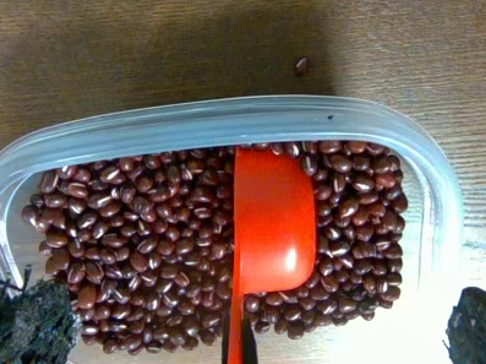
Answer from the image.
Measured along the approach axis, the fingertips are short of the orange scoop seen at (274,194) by 5 cm.
